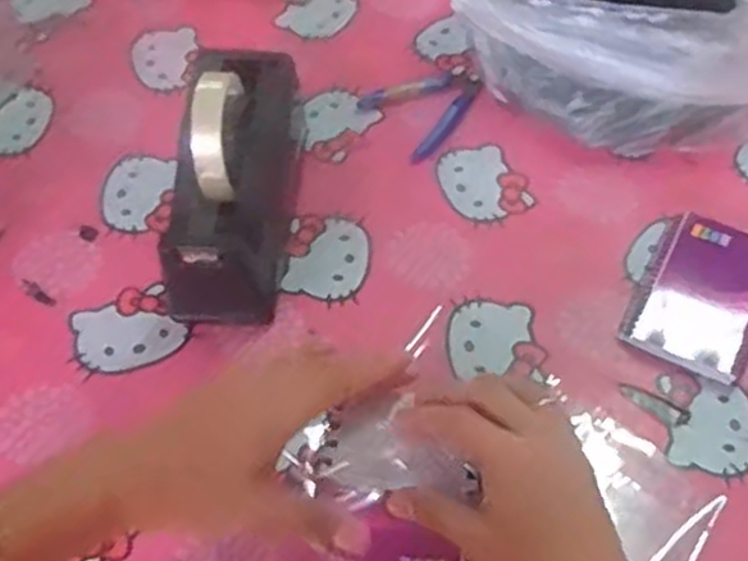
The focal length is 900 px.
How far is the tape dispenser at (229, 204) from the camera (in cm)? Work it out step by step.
Edge pixels: (255, 50), (210, 323)
True size ~ 20.8 cm
Size in pixels = sqrt((255 - 210)**2 + (323 - 50)**2) = 277 px
Depth = focal length * true size / size in pixels = 900 * 20.8 / 277 = 67.6 cm
